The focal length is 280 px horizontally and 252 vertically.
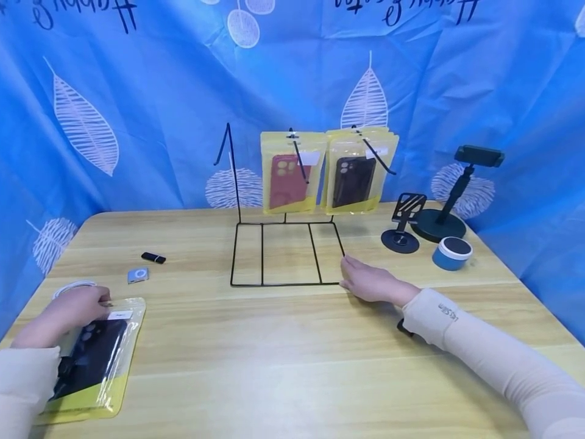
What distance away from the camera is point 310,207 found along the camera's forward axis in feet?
2.11

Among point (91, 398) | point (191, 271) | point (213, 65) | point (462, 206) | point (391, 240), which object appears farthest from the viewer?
point (462, 206)

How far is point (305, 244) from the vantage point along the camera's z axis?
0.69m

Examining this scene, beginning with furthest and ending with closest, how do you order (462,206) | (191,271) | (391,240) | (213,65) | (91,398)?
(462,206), (391,240), (191,271), (213,65), (91,398)

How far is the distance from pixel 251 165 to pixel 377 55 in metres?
0.38

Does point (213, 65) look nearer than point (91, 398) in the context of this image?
No

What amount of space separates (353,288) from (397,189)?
1.365 ft

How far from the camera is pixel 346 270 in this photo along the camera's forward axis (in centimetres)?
60.0

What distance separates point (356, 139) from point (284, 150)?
13.7cm

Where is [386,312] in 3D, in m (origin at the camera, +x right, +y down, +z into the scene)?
(0.177, 0.195, 0.548)

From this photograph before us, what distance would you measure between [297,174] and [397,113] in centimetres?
31.4

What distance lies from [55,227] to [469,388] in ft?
2.86

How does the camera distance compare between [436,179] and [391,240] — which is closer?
[391,240]

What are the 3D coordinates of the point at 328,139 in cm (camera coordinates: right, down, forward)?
(6.4, -16.1, 51.9)

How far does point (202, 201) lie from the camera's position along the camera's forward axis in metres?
0.77

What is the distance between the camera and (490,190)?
0.72 metres

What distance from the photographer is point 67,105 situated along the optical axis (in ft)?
1.81

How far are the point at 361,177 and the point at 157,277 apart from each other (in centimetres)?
48.6

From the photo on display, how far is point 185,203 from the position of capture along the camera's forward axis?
0.77 m

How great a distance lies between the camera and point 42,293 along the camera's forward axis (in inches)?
20.85

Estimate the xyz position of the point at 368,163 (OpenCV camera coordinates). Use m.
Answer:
(0.144, -0.119, 0.554)

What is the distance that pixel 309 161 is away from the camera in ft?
1.79
